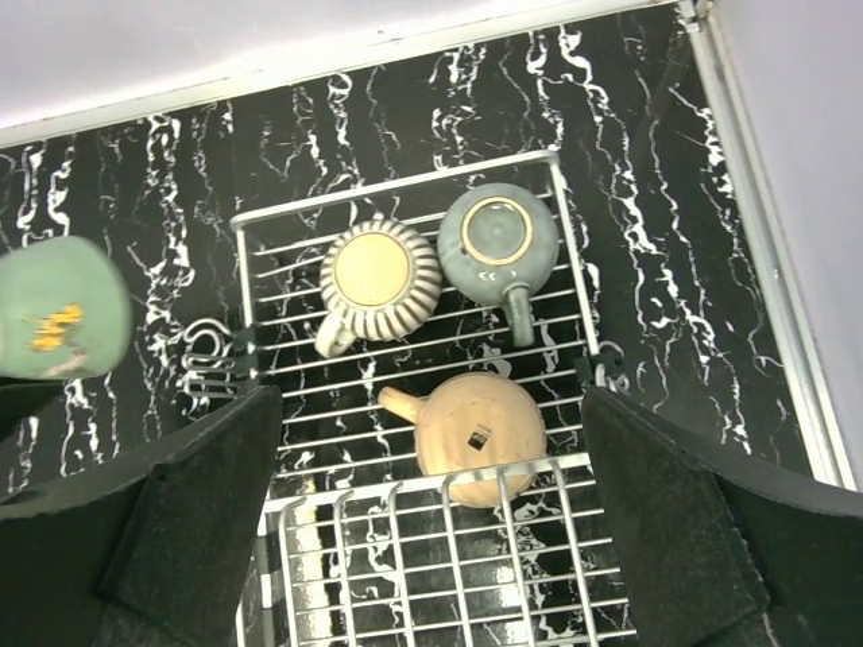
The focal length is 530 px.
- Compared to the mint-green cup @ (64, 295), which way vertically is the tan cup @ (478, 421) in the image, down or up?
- Down
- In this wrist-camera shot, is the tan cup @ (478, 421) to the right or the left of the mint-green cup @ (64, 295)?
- Right
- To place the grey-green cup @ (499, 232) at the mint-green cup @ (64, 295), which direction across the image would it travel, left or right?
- Left
